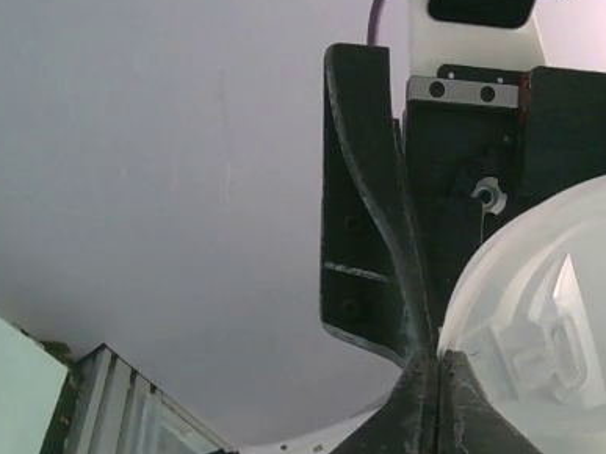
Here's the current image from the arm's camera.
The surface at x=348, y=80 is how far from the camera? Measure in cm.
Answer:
23.2 cm
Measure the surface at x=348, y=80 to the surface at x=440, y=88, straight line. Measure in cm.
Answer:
4.4 cm
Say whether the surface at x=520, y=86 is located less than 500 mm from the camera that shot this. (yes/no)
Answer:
yes
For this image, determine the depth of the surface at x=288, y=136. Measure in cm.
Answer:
74.5 cm
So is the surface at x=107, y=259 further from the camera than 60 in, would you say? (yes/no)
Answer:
no
